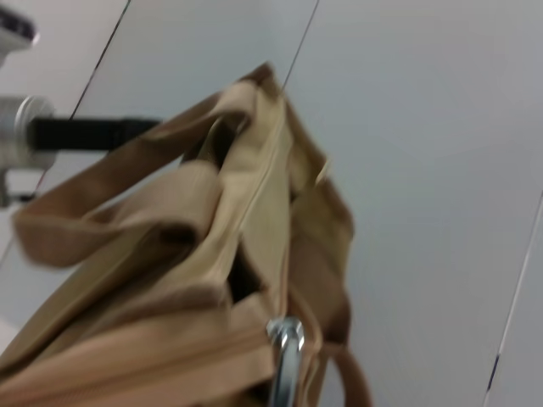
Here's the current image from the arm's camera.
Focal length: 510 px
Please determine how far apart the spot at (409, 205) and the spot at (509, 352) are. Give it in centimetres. 20.7 centimetres.
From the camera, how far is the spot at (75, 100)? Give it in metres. 0.978 metres.
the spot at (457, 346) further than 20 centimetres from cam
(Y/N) Y.
